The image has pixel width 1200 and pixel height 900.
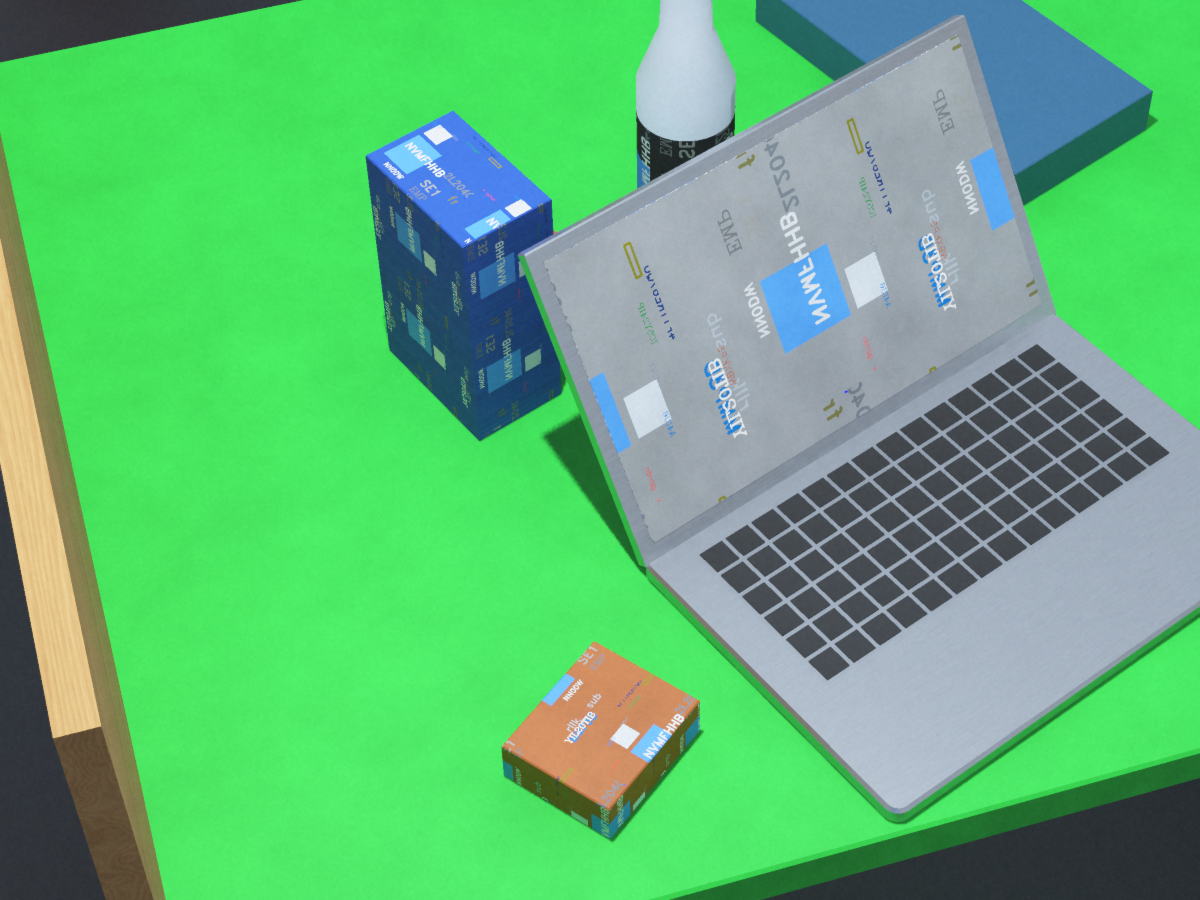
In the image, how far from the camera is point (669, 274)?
4.605 ft

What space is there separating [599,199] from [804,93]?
17.1 cm

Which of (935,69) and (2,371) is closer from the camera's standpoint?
(2,371)

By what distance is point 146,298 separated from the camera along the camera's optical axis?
1591 mm

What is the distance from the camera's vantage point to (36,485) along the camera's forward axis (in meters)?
1.125

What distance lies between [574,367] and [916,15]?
463 millimetres

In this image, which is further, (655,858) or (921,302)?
(921,302)

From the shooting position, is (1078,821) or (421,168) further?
(1078,821)

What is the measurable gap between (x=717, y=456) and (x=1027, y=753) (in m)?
0.243

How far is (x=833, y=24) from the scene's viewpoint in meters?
1.695

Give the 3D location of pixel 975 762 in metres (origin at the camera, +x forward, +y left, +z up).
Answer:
(1.337, -0.199, -0.166)

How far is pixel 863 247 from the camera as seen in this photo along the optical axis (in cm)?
146.8

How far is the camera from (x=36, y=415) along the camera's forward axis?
3.781 ft

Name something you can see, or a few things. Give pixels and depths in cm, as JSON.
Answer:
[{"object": "box", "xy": [601, 739], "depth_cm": 133.0}]

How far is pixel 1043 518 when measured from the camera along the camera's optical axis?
4.732 feet

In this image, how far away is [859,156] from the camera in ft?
4.777

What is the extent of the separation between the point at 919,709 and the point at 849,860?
9.2cm

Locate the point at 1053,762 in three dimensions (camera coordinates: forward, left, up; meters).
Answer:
(1.349, -0.243, -0.167)
